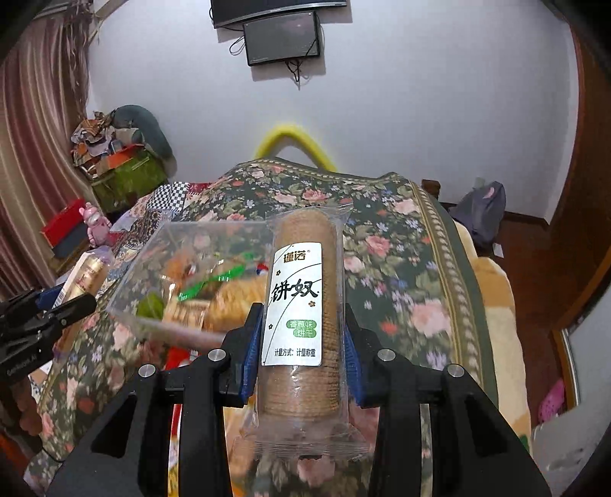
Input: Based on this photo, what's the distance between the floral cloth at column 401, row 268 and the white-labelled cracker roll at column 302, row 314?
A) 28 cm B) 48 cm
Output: A)
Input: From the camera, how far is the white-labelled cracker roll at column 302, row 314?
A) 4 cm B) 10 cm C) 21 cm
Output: B)
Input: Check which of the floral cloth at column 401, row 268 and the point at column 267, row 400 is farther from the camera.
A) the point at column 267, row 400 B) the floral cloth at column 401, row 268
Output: B)
